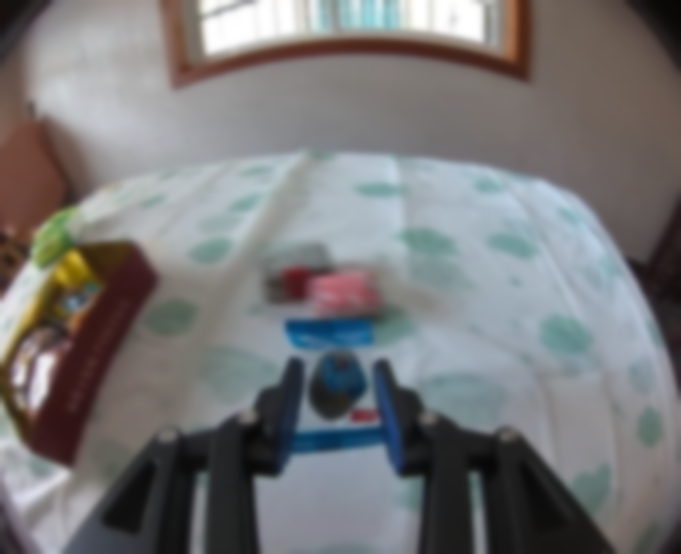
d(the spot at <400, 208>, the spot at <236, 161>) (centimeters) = 35.1
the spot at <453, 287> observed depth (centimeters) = 22.0
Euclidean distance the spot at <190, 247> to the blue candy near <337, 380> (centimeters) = 26.2
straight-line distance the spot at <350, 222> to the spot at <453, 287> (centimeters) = 13.2
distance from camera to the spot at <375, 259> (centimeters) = 24.8
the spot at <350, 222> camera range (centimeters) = 29.2
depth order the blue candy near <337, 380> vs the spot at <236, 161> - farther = spot at <236, 161>
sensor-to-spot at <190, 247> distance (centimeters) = 28.0
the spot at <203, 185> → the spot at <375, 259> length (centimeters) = 33.6
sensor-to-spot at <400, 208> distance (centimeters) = 31.0
